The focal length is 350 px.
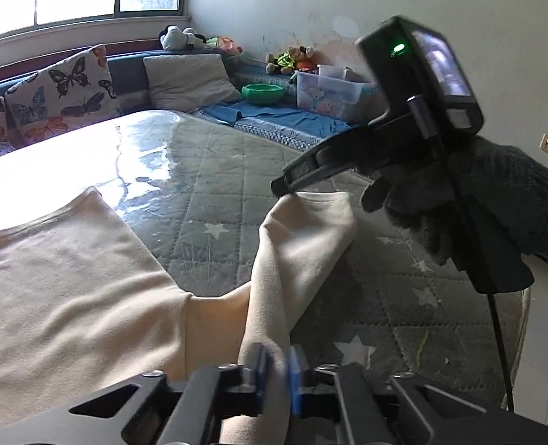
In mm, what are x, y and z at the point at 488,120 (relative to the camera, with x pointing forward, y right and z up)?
(1564, 1159, 596)

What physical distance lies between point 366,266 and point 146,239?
180mm

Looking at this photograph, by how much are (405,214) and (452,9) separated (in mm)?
1920

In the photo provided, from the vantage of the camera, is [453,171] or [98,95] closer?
[453,171]

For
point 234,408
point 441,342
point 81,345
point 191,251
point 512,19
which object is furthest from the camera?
point 512,19

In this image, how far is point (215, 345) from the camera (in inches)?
6.92

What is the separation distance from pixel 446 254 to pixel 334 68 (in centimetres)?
190.2

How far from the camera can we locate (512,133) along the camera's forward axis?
1497 mm

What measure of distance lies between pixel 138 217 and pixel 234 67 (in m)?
2.34

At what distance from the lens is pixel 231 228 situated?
29.7cm

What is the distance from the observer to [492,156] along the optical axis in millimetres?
176

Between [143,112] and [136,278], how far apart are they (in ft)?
1.71

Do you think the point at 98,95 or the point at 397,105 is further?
the point at 98,95

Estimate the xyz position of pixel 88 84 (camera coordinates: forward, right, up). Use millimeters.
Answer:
(1557, -981, 774)

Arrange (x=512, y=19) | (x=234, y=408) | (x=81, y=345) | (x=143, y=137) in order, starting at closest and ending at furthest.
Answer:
(x=234, y=408) → (x=81, y=345) → (x=143, y=137) → (x=512, y=19)

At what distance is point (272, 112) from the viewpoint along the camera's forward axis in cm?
191.0

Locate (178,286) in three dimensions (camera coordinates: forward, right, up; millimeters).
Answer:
(227, -66, -43)

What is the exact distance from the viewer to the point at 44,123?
1.41 metres

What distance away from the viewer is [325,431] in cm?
13.5

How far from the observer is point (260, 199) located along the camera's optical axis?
348 millimetres

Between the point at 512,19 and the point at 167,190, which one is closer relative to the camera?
the point at 167,190

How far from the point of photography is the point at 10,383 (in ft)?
0.44

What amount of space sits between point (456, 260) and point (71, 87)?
1888 mm
